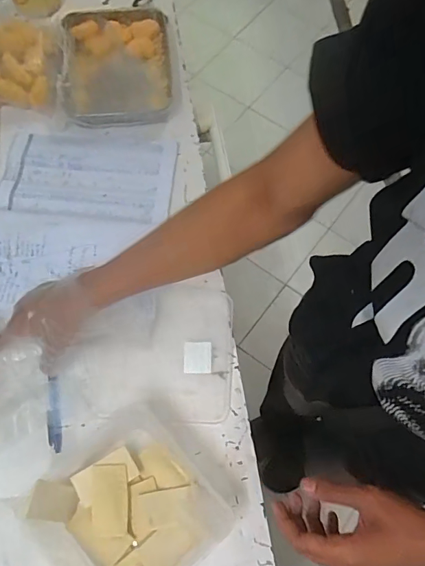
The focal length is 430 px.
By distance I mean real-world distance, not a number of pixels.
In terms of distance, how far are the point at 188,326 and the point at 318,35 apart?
218.4 cm

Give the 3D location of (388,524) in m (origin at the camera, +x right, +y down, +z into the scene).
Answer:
(0.153, 0.213, 0.359)

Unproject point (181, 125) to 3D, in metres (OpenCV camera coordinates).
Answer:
(-0.057, -0.279, 0.809)

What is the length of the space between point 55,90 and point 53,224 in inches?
10.48

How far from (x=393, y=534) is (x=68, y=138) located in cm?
76.1

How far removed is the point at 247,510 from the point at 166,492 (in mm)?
109

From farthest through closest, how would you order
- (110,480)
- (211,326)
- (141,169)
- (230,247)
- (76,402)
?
(141,169), (211,326), (76,402), (110,480), (230,247)

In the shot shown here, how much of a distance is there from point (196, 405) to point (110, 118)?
1.695ft

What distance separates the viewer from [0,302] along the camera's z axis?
2.077ft

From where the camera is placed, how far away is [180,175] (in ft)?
2.540

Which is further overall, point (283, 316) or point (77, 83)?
point (283, 316)

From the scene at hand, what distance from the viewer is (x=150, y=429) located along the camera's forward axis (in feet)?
1.898

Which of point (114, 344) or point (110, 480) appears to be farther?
point (114, 344)

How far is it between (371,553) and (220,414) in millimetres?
280

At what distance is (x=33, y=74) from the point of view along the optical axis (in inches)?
31.08

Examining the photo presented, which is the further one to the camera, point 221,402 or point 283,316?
point 283,316

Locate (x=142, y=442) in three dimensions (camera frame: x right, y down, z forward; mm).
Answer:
(-96, 220, 569)

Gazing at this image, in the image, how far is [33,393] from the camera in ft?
1.897

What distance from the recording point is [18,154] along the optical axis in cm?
76.5

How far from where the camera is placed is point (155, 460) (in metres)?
0.558

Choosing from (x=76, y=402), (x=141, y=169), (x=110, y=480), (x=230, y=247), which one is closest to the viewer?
(x=230, y=247)

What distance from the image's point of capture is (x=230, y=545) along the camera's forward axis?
52.3cm

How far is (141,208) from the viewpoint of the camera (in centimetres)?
72.8
